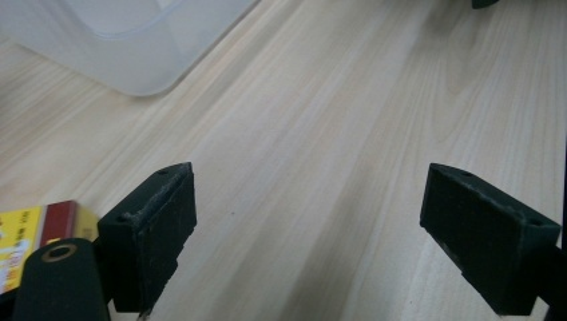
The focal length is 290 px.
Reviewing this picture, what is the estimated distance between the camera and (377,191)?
15.4cm

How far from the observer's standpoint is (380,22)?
22.7cm

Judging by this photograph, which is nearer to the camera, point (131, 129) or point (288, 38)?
point (131, 129)

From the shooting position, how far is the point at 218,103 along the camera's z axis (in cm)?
18.0

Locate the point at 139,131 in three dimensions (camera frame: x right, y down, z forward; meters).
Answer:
(-0.084, -0.017, 0.168)

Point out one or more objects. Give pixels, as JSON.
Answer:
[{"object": "clear bin", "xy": [127, 40]}]

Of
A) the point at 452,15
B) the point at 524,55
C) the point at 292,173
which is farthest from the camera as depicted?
the point at 452,15

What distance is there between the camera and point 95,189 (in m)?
0.149

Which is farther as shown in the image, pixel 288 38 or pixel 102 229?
pixel 288 38

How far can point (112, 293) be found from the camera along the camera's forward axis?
0.066 meters

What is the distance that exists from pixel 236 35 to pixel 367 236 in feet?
0.544

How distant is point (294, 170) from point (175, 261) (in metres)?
0.088

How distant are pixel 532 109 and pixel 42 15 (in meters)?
0.281

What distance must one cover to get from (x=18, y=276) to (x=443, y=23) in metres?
0.295

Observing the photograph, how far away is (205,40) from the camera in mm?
185

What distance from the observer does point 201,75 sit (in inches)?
7.54

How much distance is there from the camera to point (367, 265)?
135mm

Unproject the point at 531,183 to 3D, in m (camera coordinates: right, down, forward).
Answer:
(0.136, 0.013, 0.158)
